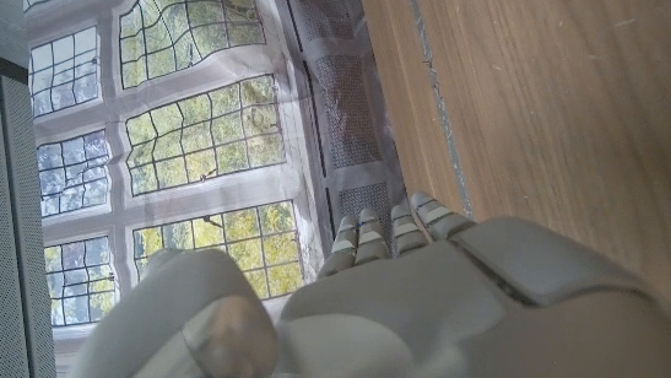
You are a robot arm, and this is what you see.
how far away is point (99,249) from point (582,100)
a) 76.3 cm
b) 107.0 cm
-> a)
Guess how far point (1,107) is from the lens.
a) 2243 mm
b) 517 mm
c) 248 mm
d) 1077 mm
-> d)
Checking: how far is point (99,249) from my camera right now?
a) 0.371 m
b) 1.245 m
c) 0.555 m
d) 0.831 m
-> c)
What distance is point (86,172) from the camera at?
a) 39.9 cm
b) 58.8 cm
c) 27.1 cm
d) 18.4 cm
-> b)
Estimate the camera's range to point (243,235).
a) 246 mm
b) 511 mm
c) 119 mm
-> b)
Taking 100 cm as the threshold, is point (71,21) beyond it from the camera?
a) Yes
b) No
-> b)
